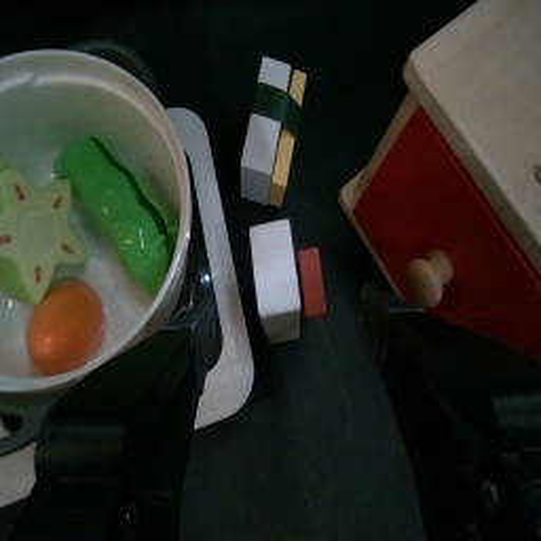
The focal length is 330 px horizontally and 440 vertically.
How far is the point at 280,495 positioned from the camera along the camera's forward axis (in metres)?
0.198

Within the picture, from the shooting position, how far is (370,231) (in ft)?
0.782

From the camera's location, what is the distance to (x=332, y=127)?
0.278 meters

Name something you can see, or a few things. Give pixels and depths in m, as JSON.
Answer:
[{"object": "pot", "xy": [96, 233], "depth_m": 0.182}, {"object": "green-and-yellow roll", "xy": [271, 127], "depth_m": 0.221}, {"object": "salmon sushi", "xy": [284, 282], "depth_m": 0.162}, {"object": "red box", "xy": [465, 180], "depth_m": 0.162}]

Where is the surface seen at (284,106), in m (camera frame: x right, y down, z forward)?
(0.008, -0.083, 0.225)

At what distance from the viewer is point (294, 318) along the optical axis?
172 mm

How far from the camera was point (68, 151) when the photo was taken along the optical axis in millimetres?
172

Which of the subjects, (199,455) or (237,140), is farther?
(237,140)

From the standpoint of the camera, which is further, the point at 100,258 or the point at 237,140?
the point at 237,140

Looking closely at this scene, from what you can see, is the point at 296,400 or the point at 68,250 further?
the point at 296,400

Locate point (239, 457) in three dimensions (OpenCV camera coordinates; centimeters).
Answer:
(-2.0, 8.6, 20.0)

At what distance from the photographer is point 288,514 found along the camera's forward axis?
19.6 centimetres

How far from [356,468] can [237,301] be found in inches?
4.33

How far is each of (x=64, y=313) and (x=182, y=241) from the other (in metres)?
0.069

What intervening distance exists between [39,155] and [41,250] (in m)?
0.047

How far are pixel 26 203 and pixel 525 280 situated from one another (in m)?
0.233

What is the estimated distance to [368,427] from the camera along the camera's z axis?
218 millimetres

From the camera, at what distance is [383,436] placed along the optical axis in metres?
0.218
